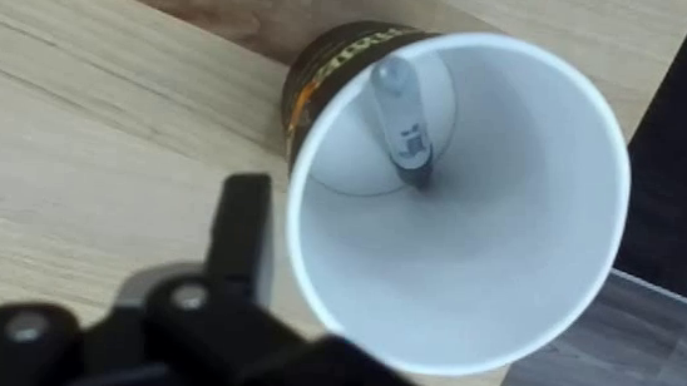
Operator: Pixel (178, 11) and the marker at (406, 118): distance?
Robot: about 8.4 cm
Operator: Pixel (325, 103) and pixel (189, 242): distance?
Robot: about 12.3 cm
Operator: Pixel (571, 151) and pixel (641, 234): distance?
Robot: about 120.2 cm
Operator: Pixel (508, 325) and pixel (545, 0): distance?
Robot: about 13.2 cm
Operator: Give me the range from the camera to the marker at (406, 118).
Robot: about 30.9 cm
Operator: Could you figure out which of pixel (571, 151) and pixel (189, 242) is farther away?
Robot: pixel (189, 242)
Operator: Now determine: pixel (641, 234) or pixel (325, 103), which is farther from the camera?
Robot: pixel (641, 234)
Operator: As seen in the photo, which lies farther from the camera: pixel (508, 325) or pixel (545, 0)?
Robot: pixel (545, 0)
